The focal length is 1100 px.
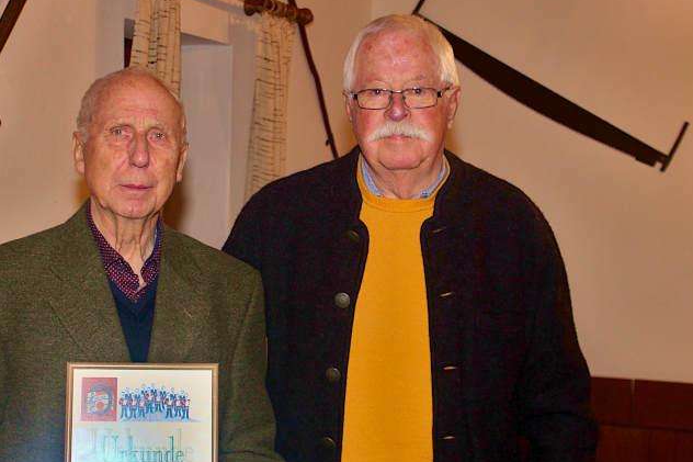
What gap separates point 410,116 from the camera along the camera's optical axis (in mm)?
2019

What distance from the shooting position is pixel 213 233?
14.6 feet

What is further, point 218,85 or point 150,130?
point 218,85

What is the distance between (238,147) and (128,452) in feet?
9.48

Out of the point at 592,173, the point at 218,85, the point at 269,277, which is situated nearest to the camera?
the point at 269,277

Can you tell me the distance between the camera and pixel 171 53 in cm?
361

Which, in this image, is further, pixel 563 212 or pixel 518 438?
pixel 563 212

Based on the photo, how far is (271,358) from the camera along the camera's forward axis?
2084 millimetres

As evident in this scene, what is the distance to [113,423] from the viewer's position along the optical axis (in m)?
1.63

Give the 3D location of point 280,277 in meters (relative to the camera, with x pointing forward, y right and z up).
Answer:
(2.09, -0.13, -0.09)

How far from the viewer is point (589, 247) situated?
17.2 feet

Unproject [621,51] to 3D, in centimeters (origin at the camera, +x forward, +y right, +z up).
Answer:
(521, 130, 85)

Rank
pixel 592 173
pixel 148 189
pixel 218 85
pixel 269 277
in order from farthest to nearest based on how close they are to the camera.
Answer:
1. pixel 592 173
2. pixel 218 85
3. pixel 269 277
4. pixel 148 189

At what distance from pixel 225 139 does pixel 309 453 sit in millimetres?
2624

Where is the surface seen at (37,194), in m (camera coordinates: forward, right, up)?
(3.27, -0.92, 0.11)

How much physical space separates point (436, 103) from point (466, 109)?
349 centimetres

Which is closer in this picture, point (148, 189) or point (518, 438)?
point (148, 189)

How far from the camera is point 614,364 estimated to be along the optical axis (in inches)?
204

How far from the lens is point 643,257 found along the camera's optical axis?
16.9 ft

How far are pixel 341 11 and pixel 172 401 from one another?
386 cm

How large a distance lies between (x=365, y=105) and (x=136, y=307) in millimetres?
577

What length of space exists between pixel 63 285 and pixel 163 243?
0.21 m

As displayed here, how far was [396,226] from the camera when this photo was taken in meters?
2.08
